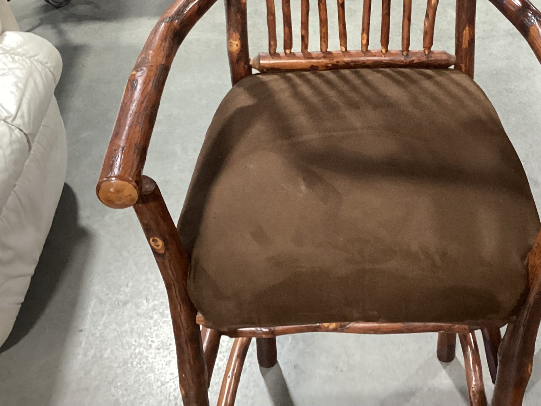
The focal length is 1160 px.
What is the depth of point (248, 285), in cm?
168.9
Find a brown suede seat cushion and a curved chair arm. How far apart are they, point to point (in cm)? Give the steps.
Brown suede seat cushion: pixel (356, 201), depth ≈ 177.1 cm
Curved chair arm: pixel (151, 90), depth ≈ 169.7 cm
Gap across the image ≈ 34.7 cm
Depth gap = 177.1 − 169.7 = 7.4 cm
Total distance = √(gap across the image² + depth gap²) = √(34.7² + 7.4²) = 35.5 cm
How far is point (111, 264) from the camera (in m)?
2.495
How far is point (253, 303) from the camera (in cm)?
168.9
